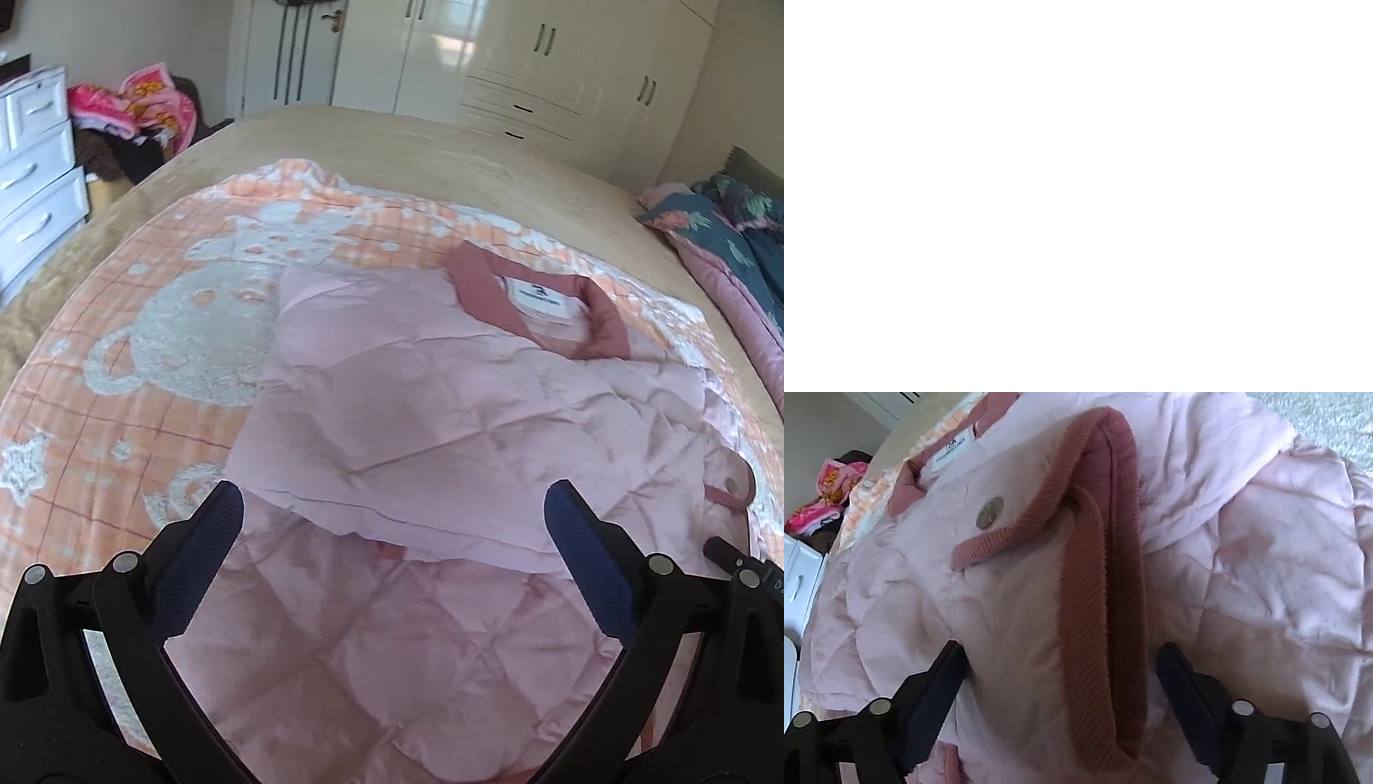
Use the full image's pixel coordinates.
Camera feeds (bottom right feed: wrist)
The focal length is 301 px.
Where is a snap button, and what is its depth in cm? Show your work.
Pixel: (990, 512)
Opposite edges: (978, 527), (1000, 496)
Span in the image = √((1000 − 978)² + (527 − 496)²) = 38 px
Physical span ≈ 1.6 cm
Depth = focal length × physical span ÷ span in the image = 301 × 1.6 ÷ 38 = 12.7 cm
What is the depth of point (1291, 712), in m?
0.071
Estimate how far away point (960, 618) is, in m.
0.114
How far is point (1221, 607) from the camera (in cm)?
10.6
